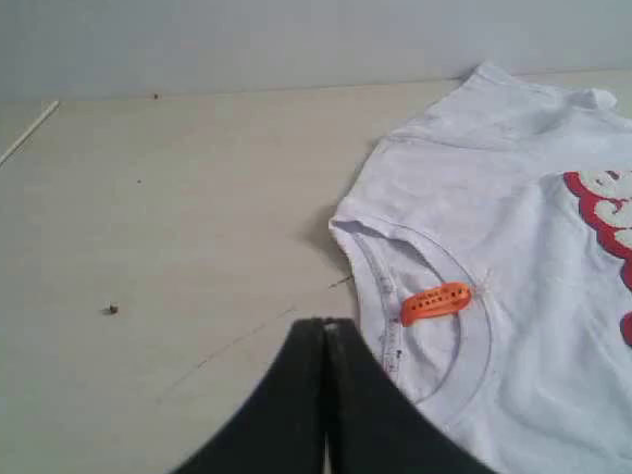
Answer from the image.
What depth would a depth sensor at the camera report for the collar at (380, 294), in inches? Number only.
14.8
How much distance separates the camera from the orange neck tag at (437, 302), in inches? Number only.
13.9
is the camera less than 55 inches away from the spot at pixel (143, 35)
Yes or no?
Yes.
The spot at pixel (404, 185) vs the spot at pixel (597, 406): is the first one farther from the camera? Yes or no?
Yes.
From the camera's point of view, is the spot at pixel (352, 373) or the spot at pixel (77, 328) farther away?
spot at pixel (77, 328)
Estimate the real-world distance between the spot at pixel (77, 328) and the collar at (380, 294). Give it in inches. Number only.
8.2
what is distance between the orange neck tag at (437, 302) and the spot at pixel (414, 356)
Give it in inches. Number only.
1.6
Distance of the spot at pixel (414, 356) from the lens, in inches? Number only.
13.1
